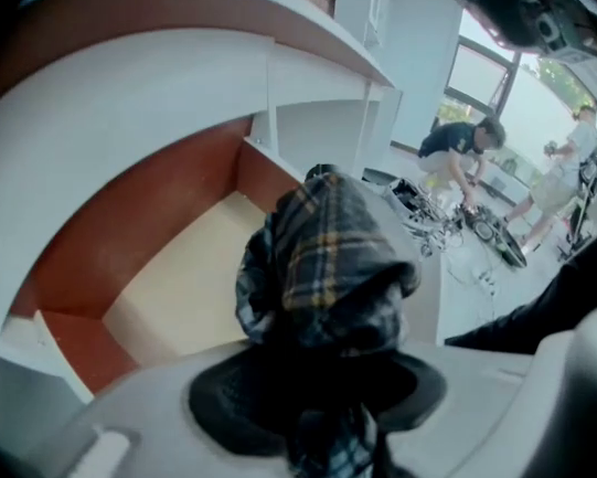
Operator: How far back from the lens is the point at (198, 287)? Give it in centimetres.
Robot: 18.4
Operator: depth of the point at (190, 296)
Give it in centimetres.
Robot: 17.7
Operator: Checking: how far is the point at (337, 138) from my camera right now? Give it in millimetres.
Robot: 594
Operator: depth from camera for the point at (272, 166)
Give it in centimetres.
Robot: 19.1
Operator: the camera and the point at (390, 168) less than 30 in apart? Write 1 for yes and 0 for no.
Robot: 0
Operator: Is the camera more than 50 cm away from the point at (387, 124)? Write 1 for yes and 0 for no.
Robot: 1
